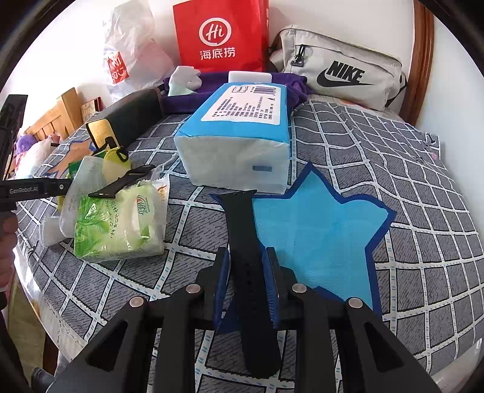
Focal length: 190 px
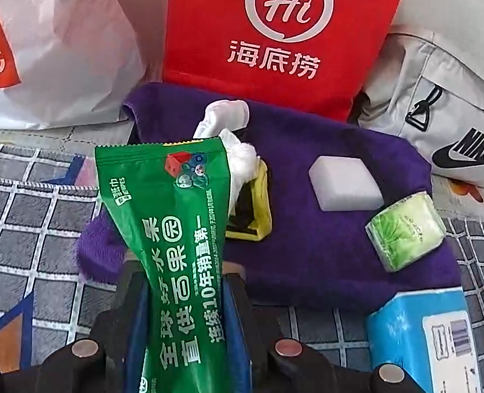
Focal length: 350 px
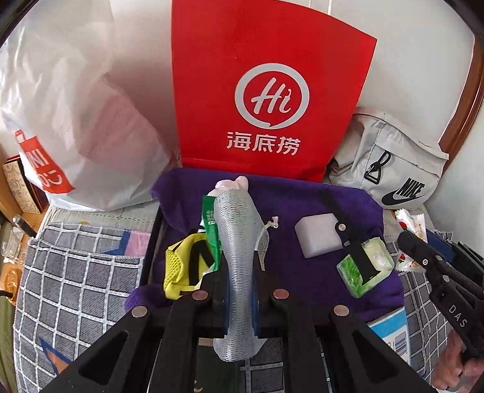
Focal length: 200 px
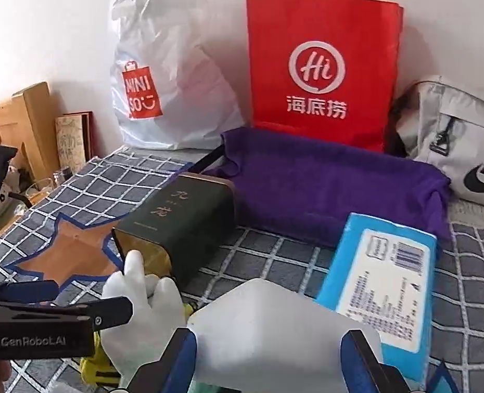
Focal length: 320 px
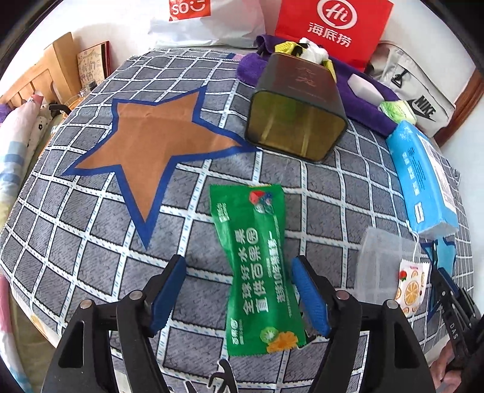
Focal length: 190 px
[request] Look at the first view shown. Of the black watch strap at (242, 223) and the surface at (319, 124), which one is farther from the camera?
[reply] The surface at (319, 124)
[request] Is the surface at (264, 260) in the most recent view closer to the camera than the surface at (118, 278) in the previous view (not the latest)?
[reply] Yep
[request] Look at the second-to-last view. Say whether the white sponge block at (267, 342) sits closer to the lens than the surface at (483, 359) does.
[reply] Yep
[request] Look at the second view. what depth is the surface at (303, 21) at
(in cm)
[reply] Approx. 30.2 cm
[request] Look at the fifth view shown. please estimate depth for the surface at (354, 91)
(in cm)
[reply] Approx. 24.9 cm
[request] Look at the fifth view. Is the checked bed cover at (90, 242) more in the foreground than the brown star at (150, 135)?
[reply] Yep
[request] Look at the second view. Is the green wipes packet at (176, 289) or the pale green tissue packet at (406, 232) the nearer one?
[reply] The green wipes packet
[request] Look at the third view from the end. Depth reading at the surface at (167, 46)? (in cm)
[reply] Approx. 21.9 cm
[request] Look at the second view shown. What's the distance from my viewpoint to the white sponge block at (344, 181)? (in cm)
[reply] Approx. 33.4 cm
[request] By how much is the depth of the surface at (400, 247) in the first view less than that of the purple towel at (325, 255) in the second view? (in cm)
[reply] 19.5 cm
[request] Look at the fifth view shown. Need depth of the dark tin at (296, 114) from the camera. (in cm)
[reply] Approx. 12.6 cm
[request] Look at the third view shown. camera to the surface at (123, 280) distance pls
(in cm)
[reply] Approx. 19.2 cm
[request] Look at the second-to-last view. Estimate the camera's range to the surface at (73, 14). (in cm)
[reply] Approx. 71.1 cm
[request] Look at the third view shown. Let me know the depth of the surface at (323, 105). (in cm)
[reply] Approx. 20.4 cm
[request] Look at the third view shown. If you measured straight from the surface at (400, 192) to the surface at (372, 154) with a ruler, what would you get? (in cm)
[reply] Approx. 10.4 cm
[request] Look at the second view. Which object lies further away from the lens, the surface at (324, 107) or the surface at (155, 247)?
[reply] The surface at (324, 107)
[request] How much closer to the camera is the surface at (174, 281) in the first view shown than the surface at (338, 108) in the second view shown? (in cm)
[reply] 27.6 cm
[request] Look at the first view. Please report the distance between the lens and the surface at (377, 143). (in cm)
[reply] Approx. 22.4 cm
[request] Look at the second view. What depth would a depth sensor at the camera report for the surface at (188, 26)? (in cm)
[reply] Approx. 30.7 cm
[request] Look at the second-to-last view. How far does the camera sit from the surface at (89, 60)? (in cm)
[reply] Approx. 77.3 cm
